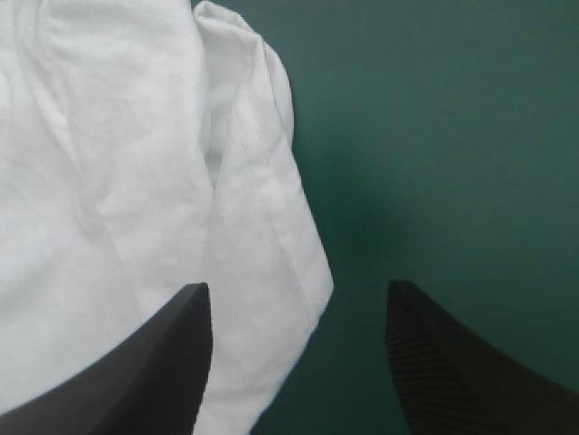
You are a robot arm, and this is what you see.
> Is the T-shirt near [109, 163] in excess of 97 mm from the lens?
yes
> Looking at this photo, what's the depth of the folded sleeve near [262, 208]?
185 mm
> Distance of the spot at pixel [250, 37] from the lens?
204 mm
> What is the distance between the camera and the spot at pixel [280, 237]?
184 mm
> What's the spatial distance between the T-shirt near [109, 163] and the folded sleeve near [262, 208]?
83 mm
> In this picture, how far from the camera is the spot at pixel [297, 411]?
219 mm
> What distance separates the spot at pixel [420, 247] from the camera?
208 mm
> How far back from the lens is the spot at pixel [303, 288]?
186 mm
